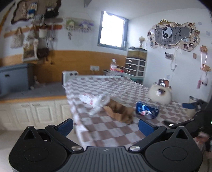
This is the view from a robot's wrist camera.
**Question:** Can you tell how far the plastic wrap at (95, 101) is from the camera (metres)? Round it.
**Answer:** 0.38

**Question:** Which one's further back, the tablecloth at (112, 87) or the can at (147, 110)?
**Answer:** tablecloth

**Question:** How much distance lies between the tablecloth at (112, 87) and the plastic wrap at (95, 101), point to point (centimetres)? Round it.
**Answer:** 40

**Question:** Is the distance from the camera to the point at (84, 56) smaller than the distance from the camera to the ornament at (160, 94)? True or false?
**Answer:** false

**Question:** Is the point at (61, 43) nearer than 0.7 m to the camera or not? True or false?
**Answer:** false

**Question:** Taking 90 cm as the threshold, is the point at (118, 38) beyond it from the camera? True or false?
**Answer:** true

